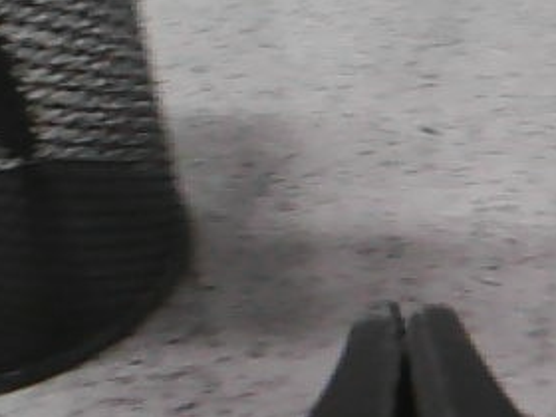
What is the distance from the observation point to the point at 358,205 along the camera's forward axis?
0.247 m

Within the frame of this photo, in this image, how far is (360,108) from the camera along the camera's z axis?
0.285 m

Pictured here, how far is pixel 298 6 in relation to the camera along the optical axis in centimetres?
34.6

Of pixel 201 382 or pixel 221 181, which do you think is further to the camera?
pixel 221 181

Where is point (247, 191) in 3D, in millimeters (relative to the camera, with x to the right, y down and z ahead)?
(-8, -5, 259)

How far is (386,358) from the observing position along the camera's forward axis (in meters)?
0.100

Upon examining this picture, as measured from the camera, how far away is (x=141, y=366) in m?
0.215

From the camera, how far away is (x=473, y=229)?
0.231 metres

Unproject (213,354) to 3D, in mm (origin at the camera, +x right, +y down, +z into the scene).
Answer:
(-13, 31, 214)

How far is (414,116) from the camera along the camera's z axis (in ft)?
0.907

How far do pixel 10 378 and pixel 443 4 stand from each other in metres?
0.192

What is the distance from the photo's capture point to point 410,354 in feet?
0.330

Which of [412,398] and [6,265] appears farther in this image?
[6,265]

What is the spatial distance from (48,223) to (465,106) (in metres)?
0.127

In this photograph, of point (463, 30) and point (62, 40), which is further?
point (463, 30)

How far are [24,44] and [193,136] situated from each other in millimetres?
107

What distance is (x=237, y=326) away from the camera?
219mm

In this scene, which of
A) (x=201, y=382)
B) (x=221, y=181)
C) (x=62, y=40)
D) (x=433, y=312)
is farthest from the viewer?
(x=221, y=181)

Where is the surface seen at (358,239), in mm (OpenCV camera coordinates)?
(19, 8, 236)

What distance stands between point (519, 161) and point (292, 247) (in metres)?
0.065

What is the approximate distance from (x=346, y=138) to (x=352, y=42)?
2.28 inches

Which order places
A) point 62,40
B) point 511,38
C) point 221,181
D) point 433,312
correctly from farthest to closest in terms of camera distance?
1. point 511,38
2. point 221,181
3. point 62,40
4. point 433,312

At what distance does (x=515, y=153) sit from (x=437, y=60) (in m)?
0.058
